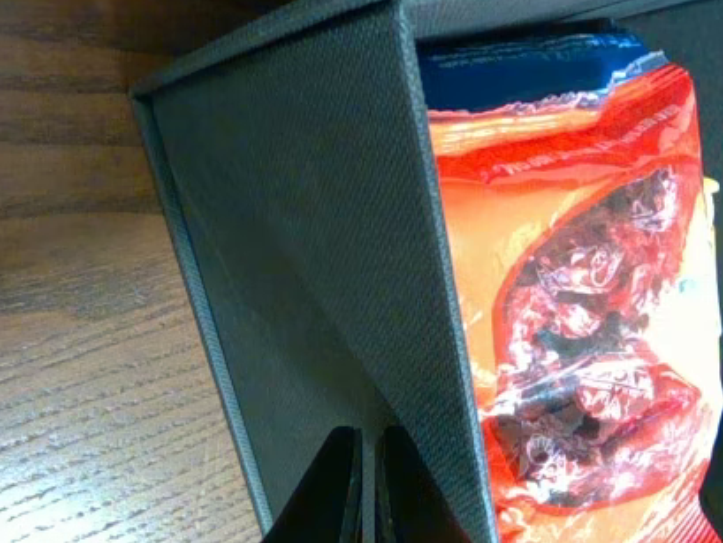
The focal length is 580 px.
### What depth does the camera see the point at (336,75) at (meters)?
It's roughly 0.074 m from the lens.

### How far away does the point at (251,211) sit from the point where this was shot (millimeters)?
The camera is 105 mm from the point at (251,211).

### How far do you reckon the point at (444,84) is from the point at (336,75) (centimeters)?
Just about 4.3 cm.

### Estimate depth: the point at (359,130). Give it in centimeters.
It's roughly 7.5 cm from the lens.

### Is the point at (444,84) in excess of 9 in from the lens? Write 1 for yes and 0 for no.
0

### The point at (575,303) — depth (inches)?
Somewhere near 4.6 in.

